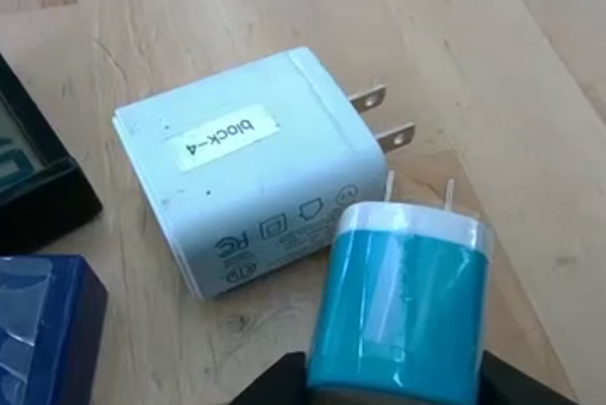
Q: Suppose the teal wall charger at (396, 321) gets bumped leftward in the photo. Does that move it toward the centre?
A: yes
Q: If the white charger at (244, 168) and the teal wall charger at (396, 321) were both pushed leftward across the camera's view, which of the white charger at (244, 168) or the teal wall charger at (396, 321) would be in the lead?
A: the white charger
